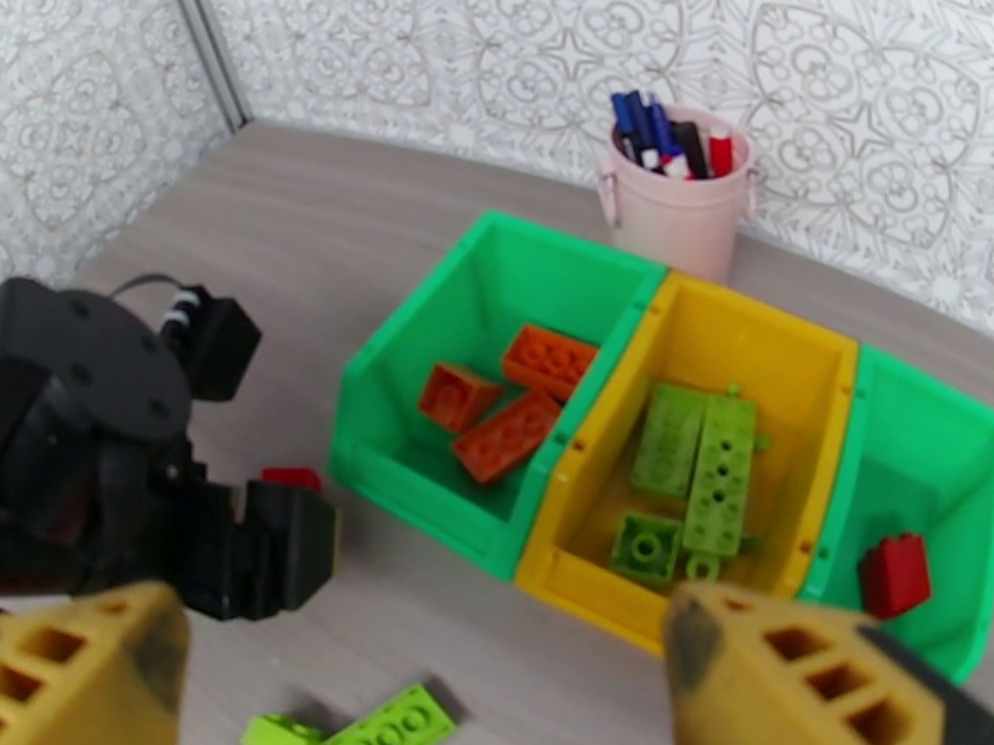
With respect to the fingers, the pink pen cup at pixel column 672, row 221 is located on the right.
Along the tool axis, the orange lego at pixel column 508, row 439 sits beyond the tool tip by two hundred twelve millimetres.
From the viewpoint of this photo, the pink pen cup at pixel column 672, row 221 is three hundred sixteen millimetres away.
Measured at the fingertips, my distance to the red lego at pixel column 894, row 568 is two hundred seventy millimetres.
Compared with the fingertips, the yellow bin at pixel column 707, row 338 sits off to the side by one hundred fifty-four millimetres to the right.
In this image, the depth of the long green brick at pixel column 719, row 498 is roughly two hundred seventy-five millimetres.
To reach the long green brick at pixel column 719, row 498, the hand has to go right.
